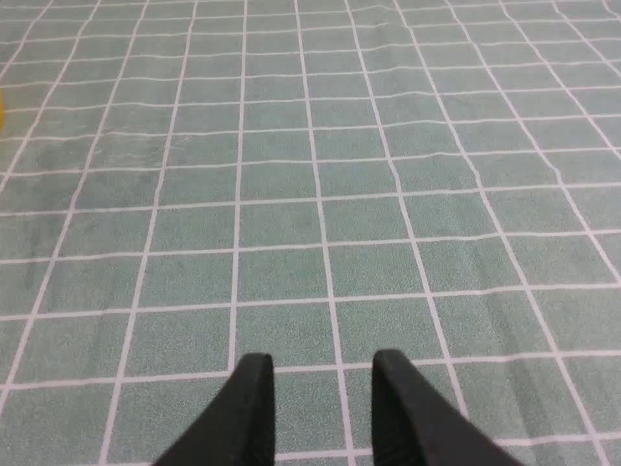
Is the point at x=297, y=391 more distant from the camera than 60 centimeters? Answer yes or no. no
Which is closer to where the photo was taken from, the point at x=266, y=249 or the point at x=591, y=378? The point at x=591, y=378 is nearer the lens.
Please estimate how far the point at x=158, y=293 lies from the point at x=202, y=147. I'd say 12.9 centimeters.
How far is the point at x=266, y=249 to the point at x=297, y=391? They're about 9.0 centimeters apart.
How far is the point at x=205, y=112 from where the picture was taken? Close to 41.9 centimeters.
